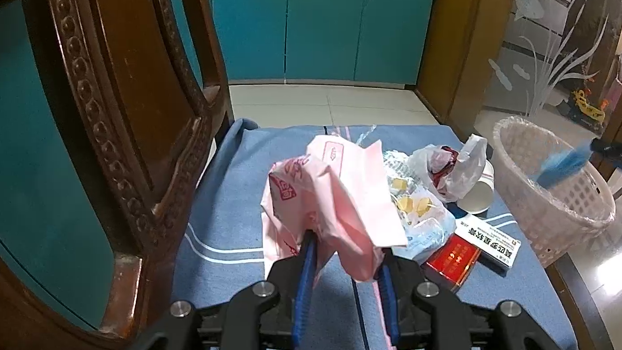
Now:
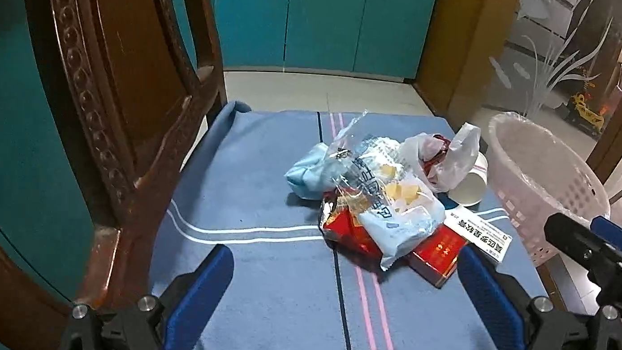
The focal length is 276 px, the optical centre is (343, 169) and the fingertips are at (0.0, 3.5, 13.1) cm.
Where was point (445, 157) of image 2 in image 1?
[453, 168]
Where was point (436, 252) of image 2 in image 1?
[448, 261]
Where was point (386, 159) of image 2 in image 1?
[397, 172]
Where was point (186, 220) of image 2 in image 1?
[202, 241]
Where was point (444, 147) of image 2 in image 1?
[452, 158]
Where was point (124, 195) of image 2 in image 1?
[143, 223]
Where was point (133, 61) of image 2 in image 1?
[143, 85]
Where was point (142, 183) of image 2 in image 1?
[159, 209]
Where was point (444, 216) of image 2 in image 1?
[455, 225]
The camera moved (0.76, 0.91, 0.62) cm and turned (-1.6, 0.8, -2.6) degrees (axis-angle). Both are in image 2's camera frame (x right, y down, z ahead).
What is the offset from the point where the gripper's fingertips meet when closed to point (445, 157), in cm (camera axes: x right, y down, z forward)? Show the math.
In image 1: (453, 168)
Lens distortion: small
With the camera's turn undone = (453, 168) rotated by (1.6, -0.8, 2.6) degrees = (449, 165)
Shift in y = 165 - 157 = 8 px, too small to triangulate
Depth ≈ 26.8 cm
Right of the camera ≈ 10.4 cm
Down from the camera ≈ -1.3 cm
Offset = (right, down, depth) - fingertips = (10.4, -1.3, 26.8) - (0.0, 3.5, 13.1) = (10.4, -4.8, 13.7) cm
If I closed now, would that point be between the fingertips? no
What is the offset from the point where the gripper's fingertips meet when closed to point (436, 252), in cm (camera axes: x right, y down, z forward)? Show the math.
In image 1: (448, 261)
Lens distortion: too large to triangulate
Depth ≈ 24.7 cm
Right of the camera ≈ 8.9 cm
Down from the camera ≈ 8.0 cm
Offset = (right, down, depth) - fingertips = (8.9, 8.0, 24.7) - (0.0, 3.5, 13.1) = (8.9, 4.5, 11.6) cm
If I closed now, would that point be between the fingertips? no
